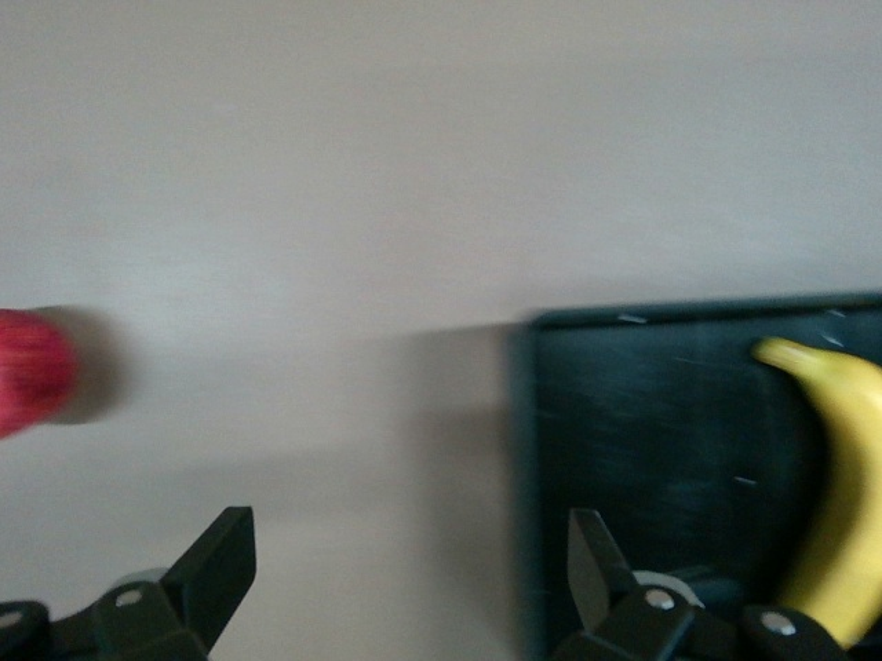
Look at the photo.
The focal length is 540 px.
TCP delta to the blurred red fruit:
Left: 20 centimetres / up: 4 centimetres / forward: 10 centimetres.
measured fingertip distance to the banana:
30 centimetres.
